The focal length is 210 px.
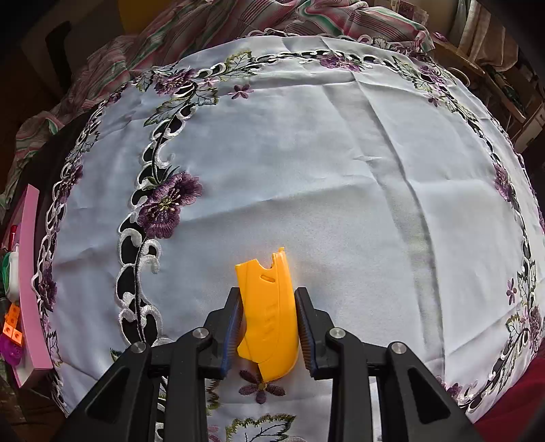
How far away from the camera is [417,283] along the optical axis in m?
0.116

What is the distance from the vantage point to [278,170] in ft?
0.497

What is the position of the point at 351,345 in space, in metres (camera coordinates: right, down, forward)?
(0.032, 0.041, 0.067)

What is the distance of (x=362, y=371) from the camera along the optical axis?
0.054m

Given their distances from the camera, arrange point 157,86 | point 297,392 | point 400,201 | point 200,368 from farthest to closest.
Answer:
point 157,86
point 400,201
point 297,392
point 200,368

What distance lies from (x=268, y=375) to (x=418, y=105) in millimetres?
313

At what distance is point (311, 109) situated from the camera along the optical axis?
0.171m

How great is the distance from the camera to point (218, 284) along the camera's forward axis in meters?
0.129

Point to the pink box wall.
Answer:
(29, 272)

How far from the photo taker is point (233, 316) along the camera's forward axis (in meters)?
0.090

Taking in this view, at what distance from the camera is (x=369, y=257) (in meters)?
0.126

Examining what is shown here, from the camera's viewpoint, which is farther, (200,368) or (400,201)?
(400,201)

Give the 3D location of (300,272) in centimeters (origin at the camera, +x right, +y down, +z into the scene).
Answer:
(2.0, 2.2, 12.7)

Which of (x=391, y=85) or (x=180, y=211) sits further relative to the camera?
(x=391, y=85)

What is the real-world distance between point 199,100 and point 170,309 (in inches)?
8.41

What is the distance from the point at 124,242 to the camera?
142 mm

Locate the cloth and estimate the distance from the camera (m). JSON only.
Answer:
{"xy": [324, 163], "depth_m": 0.151}

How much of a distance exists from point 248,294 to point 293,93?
200mm

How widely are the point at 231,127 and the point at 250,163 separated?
0.050m
